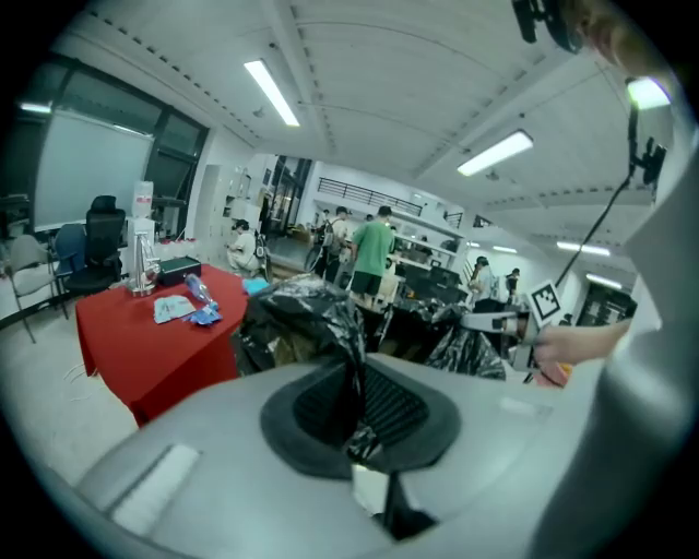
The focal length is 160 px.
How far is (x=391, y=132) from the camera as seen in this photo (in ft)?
6.909

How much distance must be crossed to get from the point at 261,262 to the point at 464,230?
4.612 m

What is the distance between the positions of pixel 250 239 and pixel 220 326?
2500mm

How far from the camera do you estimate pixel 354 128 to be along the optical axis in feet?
7.270

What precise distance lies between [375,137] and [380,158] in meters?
0.837

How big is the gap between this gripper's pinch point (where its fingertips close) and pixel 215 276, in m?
1.052

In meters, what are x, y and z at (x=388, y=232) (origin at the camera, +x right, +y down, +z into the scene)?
(0.460, -0.559, 2.024)

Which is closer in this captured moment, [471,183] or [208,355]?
[208,355]

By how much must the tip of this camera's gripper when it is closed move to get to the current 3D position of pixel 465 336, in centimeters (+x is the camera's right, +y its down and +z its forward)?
(19.2, 5.4, 13.6)

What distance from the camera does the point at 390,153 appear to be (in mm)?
2797

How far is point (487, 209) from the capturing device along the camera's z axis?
3.325 meters

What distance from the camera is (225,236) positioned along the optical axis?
281.2 centimetres

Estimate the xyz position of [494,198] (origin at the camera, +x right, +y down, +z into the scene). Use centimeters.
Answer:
(325.3, -178.5, 286.3)

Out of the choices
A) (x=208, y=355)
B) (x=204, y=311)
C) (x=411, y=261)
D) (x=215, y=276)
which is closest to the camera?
(x=208, y=355)

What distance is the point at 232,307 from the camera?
61.3cm

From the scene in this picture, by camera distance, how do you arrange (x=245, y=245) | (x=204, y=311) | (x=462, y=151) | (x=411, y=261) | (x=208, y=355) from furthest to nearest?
(x=411, y=261)
(x=245, y=245)
(x=462, y=151)
(x=204, y=311)
(x=208, y=355)

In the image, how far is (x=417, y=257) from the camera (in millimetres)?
3418

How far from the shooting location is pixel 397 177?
11.151ft

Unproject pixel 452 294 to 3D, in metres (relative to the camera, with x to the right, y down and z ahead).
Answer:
(1.030, 0.188, 1.527)

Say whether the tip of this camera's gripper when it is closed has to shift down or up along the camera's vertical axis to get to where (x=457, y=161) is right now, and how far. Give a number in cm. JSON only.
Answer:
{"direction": "up", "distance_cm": 205.1}

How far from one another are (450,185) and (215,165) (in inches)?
190.81

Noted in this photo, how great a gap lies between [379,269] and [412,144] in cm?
226.9

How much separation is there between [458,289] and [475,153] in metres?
2.112

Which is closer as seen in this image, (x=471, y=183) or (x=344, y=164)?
(x=471, y=183)

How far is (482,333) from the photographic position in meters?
0.235

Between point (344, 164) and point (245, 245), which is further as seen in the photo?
point (344, 164)

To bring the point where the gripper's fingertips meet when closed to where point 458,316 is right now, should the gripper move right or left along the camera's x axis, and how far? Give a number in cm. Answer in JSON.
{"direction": "right", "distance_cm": 18.8}
